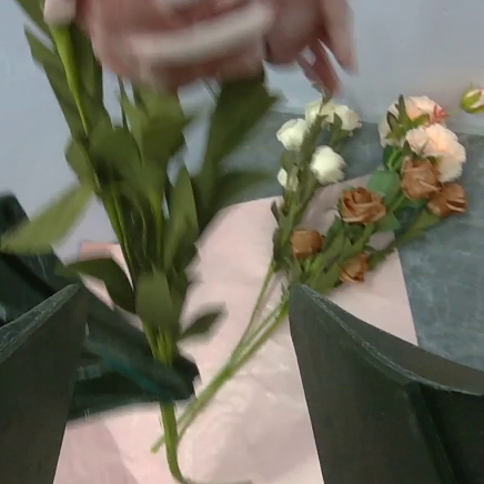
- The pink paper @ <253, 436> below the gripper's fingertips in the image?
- yes
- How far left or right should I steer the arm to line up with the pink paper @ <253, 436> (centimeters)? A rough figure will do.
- 7 centimeters to the right
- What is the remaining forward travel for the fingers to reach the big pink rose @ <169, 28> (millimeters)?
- 35 millimeters
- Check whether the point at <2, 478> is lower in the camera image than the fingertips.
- yes
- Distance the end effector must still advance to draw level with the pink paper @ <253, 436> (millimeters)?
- 61 millimeters
